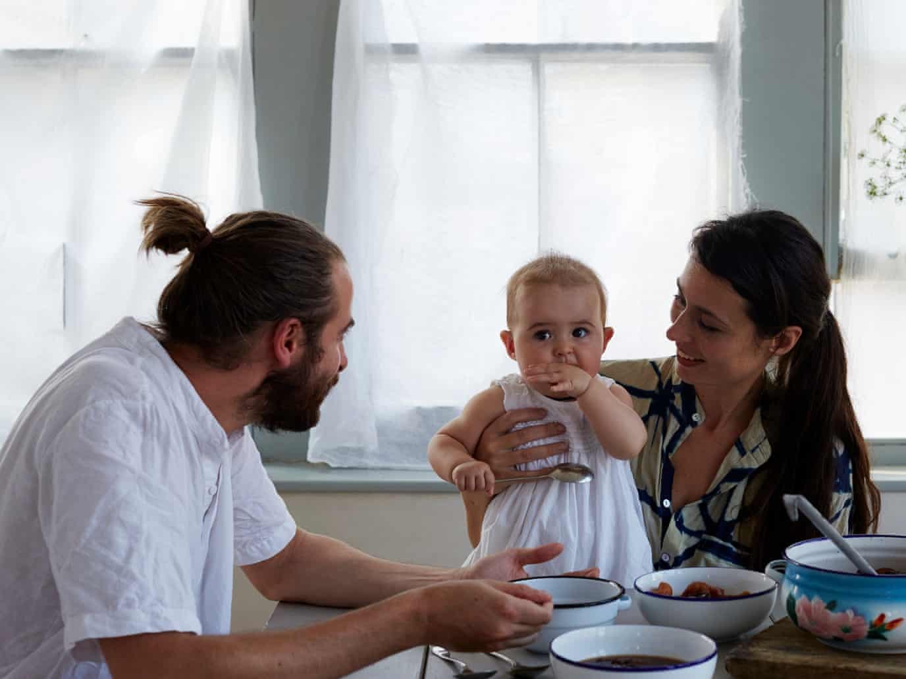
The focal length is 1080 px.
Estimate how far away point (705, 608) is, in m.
1.318
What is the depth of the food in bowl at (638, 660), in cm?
114.5
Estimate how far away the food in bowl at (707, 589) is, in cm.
139.2
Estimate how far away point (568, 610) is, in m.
1.318
